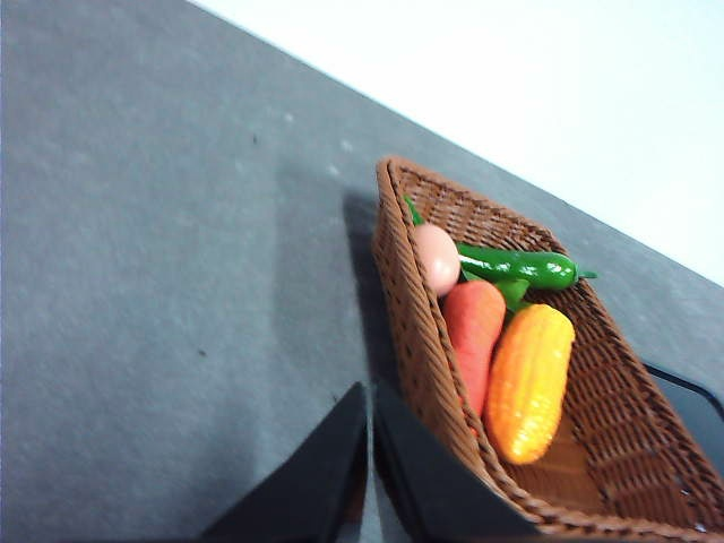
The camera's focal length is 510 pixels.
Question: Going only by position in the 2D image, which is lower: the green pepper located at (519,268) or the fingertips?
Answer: The fingertips

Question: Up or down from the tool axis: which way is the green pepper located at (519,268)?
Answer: Down

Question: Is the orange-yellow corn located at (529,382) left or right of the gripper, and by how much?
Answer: Right: 89 mm

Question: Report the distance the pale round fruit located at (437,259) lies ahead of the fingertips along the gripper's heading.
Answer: 234 mm

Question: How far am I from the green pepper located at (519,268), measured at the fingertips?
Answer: 320 mm

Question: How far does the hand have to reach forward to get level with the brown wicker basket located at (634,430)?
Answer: 174 mm

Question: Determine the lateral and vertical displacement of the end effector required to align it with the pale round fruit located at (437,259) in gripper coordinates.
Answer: Right: 46 mm and down: 46 mm

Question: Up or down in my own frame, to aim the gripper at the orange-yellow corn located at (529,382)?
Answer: Down

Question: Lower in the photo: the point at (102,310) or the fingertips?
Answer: The fingertips

